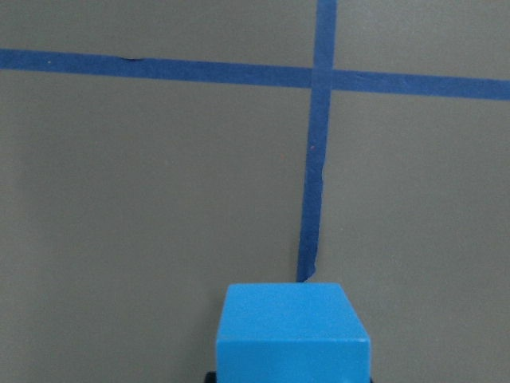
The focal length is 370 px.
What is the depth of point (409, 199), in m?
0.187
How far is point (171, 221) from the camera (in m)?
0.188
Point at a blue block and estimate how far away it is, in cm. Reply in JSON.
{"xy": [285, 333], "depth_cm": 11.9}
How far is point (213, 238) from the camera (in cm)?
18.9
